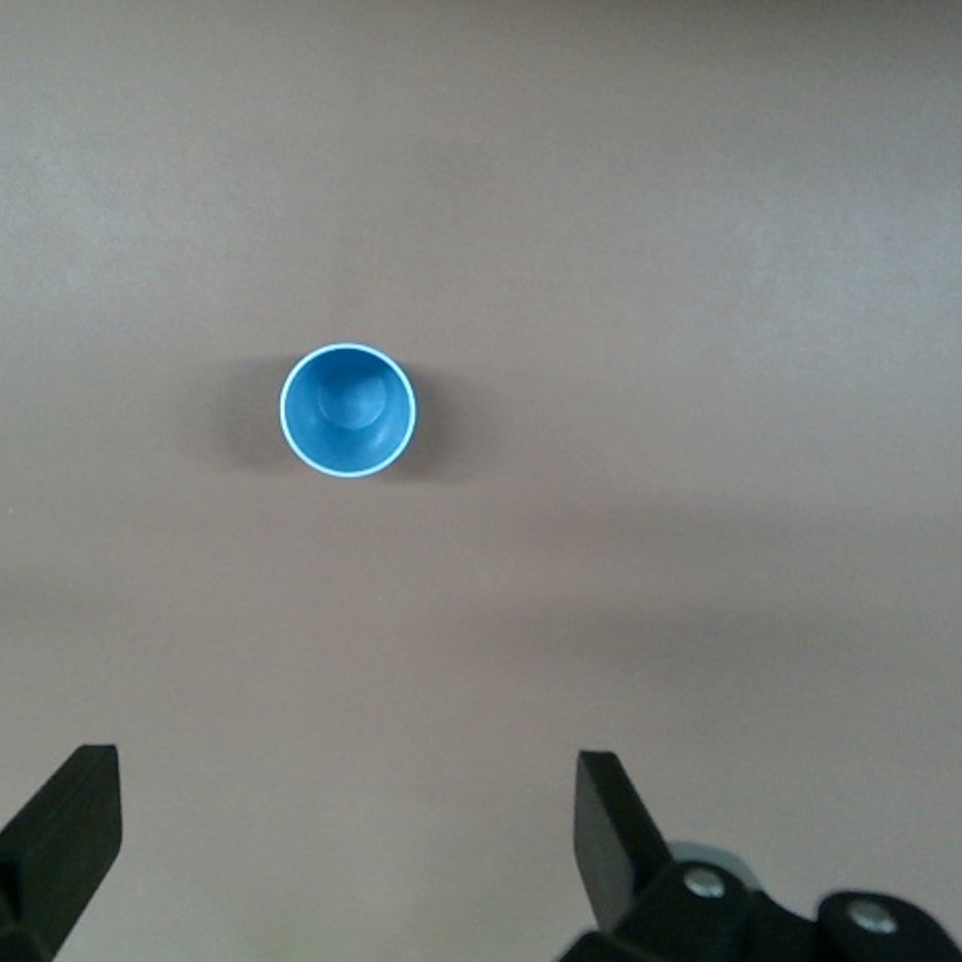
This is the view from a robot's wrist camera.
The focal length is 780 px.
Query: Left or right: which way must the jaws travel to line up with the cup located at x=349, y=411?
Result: left
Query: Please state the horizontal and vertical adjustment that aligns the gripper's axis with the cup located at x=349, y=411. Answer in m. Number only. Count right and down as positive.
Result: (-0.03, -0.07)
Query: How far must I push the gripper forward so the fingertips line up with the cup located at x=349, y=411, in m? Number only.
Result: 0.40
